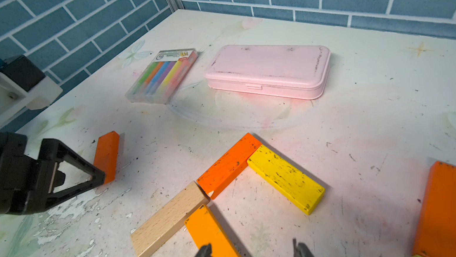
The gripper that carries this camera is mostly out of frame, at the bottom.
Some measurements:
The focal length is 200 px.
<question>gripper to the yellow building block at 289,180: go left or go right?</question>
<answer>Right</answer>
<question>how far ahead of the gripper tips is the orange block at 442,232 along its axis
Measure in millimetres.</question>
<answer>54 millimetres</answer>
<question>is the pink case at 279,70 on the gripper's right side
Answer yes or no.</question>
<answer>Yes</answer>
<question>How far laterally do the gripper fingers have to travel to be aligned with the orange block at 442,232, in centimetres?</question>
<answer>Right: 16.0 centimetres</answer>
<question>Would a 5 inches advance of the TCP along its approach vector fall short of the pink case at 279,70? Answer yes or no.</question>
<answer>Yes</answer>
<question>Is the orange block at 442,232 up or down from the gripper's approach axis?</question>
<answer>Down</answer>
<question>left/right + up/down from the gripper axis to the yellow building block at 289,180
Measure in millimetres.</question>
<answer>Right: 44 millimetres, then down: 48 millimetres</answer>
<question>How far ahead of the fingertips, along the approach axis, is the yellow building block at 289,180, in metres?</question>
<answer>0.115 metres</answer>
